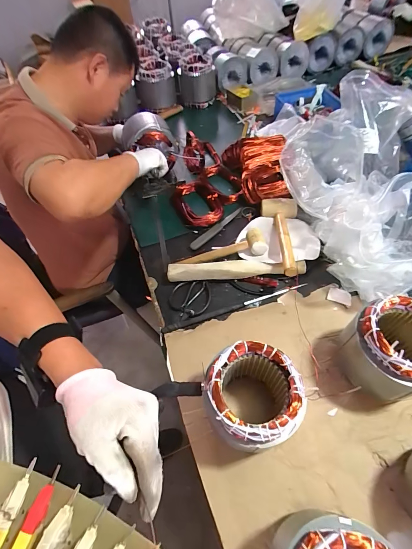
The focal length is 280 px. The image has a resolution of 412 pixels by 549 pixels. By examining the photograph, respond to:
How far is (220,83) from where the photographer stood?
139.3 cm

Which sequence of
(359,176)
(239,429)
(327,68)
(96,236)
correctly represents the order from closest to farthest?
(239,429), (359,176), (96,236), (327,68)

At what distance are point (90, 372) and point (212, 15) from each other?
1989mm

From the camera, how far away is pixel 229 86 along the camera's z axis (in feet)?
4.686

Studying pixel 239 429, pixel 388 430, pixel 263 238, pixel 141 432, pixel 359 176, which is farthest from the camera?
pixel 263 238

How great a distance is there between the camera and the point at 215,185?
0.966 metres

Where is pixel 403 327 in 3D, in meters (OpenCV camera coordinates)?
(0.380, 0.103, 0.546)

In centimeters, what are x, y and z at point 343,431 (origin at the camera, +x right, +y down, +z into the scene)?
(25.5, 29.2, 52.7)

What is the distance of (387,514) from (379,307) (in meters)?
0.330

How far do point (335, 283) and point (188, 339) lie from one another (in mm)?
390

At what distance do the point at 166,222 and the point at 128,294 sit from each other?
570mm

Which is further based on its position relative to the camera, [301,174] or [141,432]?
[301,174]

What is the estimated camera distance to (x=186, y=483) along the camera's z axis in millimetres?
1110

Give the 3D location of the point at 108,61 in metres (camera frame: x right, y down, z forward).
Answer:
(-0.265, -0.583, 0.778)

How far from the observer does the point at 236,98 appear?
1273 millimetres

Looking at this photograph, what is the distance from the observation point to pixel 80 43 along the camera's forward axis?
78.2cm

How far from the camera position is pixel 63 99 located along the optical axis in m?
0.794

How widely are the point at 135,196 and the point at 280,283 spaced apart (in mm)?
566

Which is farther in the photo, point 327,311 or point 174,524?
point 174,524

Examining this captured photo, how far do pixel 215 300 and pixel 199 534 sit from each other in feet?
3.057

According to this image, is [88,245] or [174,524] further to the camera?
[174,524]

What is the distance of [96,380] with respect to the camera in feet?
1.015

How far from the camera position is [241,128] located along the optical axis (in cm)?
120.1
